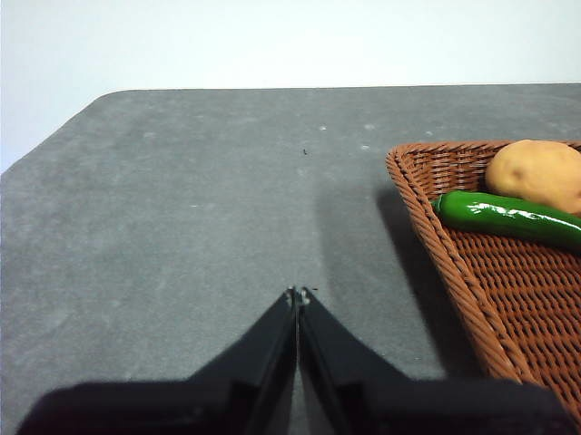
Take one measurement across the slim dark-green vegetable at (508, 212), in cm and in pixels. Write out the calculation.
Real size ~ 3.0 cm
Opposite edges: (504, 235), (511, 198)
Size in pixels = sqrt((511 - 504)**2 + (235 - 198)**2) = 38 px
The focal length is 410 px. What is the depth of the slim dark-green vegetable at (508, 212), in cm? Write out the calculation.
Depth = focal length * real size / size in pixels = 410 * 3.0 / 38 = 32.4 cm
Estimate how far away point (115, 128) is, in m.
0.590
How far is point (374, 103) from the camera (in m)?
0.675
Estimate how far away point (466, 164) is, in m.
0.378
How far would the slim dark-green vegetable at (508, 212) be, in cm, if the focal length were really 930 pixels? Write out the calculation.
Depth = focal length * real size / size in pixels = 930 * 3.0 / 38 = 73.4 cm
